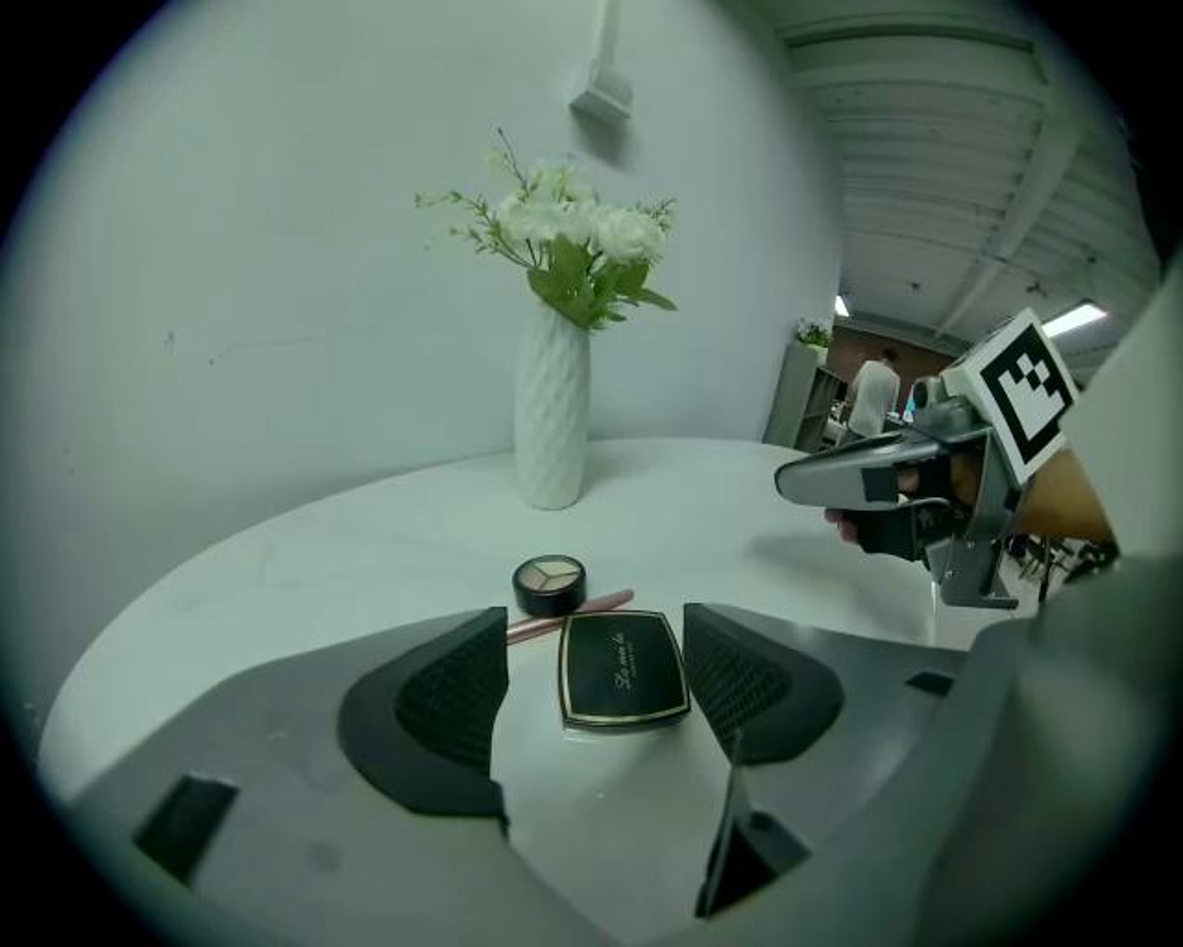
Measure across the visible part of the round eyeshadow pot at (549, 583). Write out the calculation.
Real span ≈ 4.7 cm
Opposite edges: (512, 587), (586, 587)
Span in the image = 586 − 512 = 74 px
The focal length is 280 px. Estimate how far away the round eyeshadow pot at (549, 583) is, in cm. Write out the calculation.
Distance = focal length × real span ÷ span in the image = 280 × 4.7 ÷ 74 = 17.8 cm
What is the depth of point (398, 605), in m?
0.159
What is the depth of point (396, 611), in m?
0.155
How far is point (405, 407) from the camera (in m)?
0.299
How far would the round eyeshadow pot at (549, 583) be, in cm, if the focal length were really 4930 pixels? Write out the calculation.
Distance = focal length × real span ÷ span in the image = 4930 × 4.7 ÷ 74 = 313.1 cm
